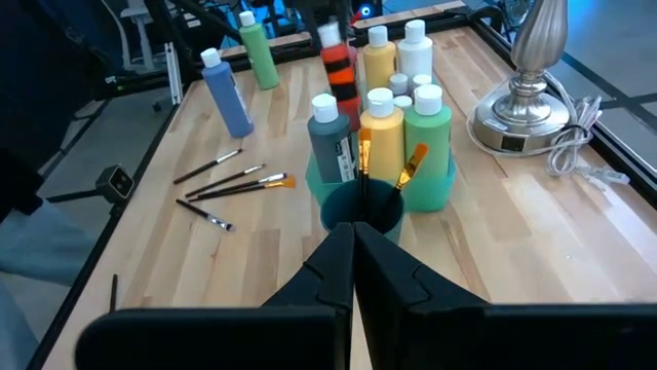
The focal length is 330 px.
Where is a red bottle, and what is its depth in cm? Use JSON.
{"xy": [336, 61], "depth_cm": 38.5}
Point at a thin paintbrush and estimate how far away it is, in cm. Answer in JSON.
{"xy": [247, 171], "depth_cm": 56.3}
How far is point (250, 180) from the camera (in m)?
0.550
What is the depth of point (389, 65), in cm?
49.9
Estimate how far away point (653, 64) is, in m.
1.939
